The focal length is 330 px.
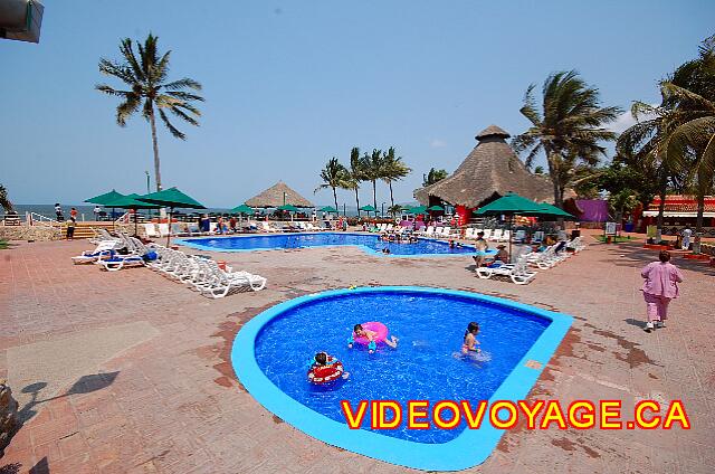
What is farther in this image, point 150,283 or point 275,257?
point 275,257

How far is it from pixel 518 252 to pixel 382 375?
8546mm

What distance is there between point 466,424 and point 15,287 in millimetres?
10800

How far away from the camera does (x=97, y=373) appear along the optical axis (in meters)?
4.11

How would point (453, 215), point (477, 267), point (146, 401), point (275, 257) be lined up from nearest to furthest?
point (146, 401) → point (477, 267) → point (275, 257) → point (453, 215)

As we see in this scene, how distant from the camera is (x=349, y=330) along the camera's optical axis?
6.92 meters

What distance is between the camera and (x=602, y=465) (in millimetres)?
2684

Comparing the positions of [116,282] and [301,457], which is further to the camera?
[116,282]

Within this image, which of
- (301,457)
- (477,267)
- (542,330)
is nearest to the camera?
(301,457)

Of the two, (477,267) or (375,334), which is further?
(477,267)

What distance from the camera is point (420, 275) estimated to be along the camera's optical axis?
37.1ft

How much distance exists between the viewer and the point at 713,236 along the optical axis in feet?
87.4

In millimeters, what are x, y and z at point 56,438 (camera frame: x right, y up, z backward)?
(-2641, -1769, -2910)

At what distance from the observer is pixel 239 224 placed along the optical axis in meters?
28.4

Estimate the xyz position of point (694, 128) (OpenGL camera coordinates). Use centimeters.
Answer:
(1202, 389, -1184)

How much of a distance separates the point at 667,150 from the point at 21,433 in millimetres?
17783

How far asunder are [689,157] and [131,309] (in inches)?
821

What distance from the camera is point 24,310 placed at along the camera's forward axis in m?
6.55

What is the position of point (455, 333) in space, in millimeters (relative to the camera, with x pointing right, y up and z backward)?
(2020, -1997, -6855)

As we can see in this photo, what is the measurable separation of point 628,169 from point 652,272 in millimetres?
37783

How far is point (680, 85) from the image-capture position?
663 inches

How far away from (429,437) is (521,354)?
3.06 metres

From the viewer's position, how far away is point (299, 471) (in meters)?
2.58
